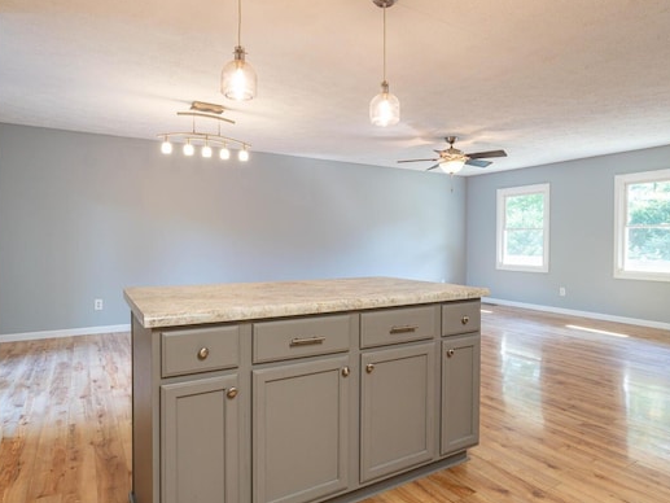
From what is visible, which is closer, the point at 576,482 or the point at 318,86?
the point at 576,482

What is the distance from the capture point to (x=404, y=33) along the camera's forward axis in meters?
2.64

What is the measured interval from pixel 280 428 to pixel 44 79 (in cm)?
344

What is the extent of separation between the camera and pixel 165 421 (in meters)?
1.46

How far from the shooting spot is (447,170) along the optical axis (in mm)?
5038

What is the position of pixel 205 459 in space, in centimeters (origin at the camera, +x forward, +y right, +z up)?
(155, -45, -73)

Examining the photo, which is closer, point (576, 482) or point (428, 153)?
point (576, 482)

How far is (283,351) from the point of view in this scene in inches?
67.1

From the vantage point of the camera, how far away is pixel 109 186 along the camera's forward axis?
5.40 metres

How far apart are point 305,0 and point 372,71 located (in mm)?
1046

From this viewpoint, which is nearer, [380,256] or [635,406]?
[635,406]

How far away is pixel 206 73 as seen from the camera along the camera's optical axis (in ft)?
10.8

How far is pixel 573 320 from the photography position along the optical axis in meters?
6.38

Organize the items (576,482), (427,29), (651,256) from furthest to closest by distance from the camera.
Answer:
(651,256) > (427,29) > (576,482)

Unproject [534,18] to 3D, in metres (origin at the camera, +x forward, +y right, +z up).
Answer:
(2.47, 1.13, 1.31)

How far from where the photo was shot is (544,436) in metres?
2.67

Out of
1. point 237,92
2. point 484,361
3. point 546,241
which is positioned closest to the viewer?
point 237,92

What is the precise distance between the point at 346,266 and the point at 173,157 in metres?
3.15

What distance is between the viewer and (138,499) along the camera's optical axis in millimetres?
1851

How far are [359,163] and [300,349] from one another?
591cm

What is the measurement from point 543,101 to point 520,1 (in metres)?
1.88

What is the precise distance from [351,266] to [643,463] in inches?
207

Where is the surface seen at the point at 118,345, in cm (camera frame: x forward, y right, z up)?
(489, -240, -104)
